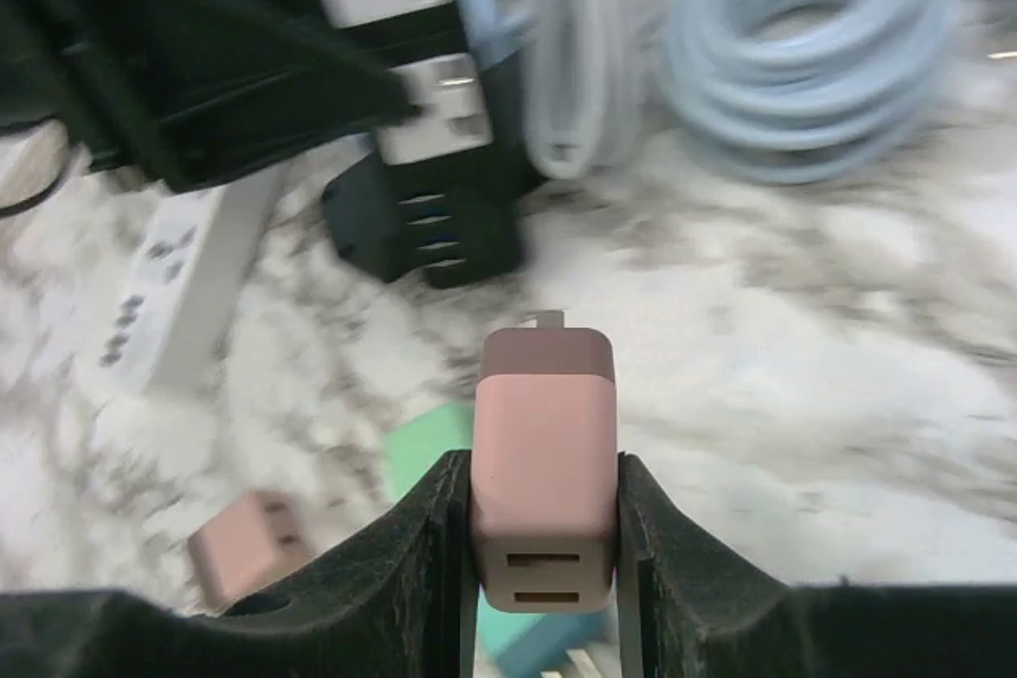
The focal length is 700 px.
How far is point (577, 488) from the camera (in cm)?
11.9
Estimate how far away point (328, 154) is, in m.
0.40
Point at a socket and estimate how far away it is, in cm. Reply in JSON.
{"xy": [423, 228], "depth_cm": 27.9}
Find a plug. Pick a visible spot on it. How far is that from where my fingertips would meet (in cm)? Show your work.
Where the fingertips would meet: pixel (547, 466), depth: about 14.9 cm
Plug: pixel (543, 454), depth: about 12.3 cm
Forward = object depth - fingertip depth = 12.3 - 14.9 = -2.6 cm
Right of the fingertips: about 0.0 cm
Down from the fingertips: about -0.5 cm
Total distance = sqrt(forward^2 + right^2 + down^2) = sqrt((-2.6)^2 + 0.0^2 + (-0.5)^2) = 2.6 cm
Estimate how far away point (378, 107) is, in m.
0.23
